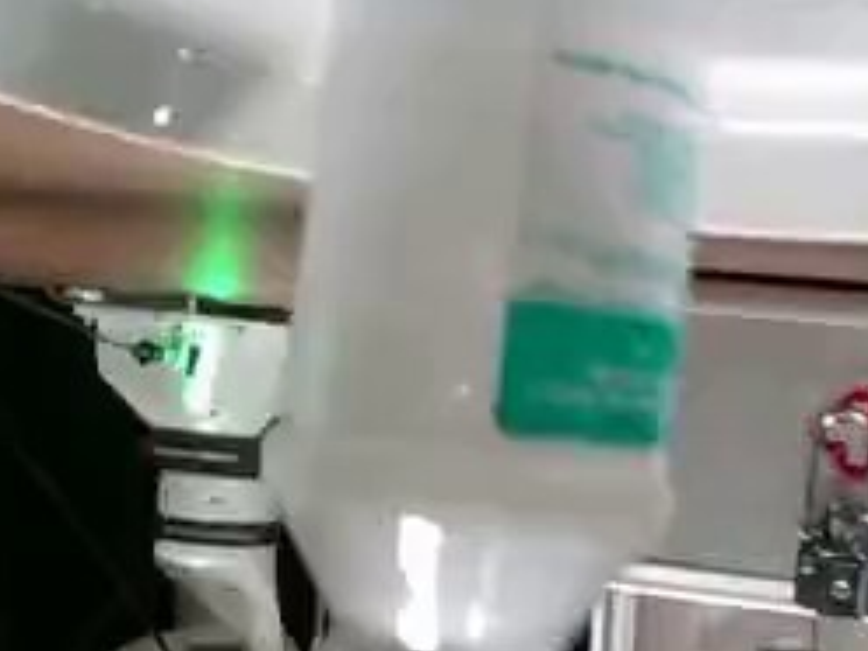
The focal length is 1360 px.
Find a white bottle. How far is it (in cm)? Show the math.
Position in the image: (470, 446)
Edges: (288, 374), (671, 408)
Size in the image = √((671 - 288)² + (408 - 374)²) = 385 px
Physical size ≈ 4.2 cm
Depth = focal length · physical size / size in the image = 1360 · 4.2 / 385 = 14.8 cm
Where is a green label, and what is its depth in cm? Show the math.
Position in the image: (586, 369)
Edges: (582, 439), (595, 306)
Size in the image = √((595 - 582)² + (439 - 306)²) = 134 px
Physical size ≈ 1.4 cm
Depth = focal length · physical size / size in the image = 1360 · 1.4 / 134 = 14.2 cm
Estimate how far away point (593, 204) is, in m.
0.14
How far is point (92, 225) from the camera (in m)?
0.59
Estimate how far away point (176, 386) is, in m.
1.19
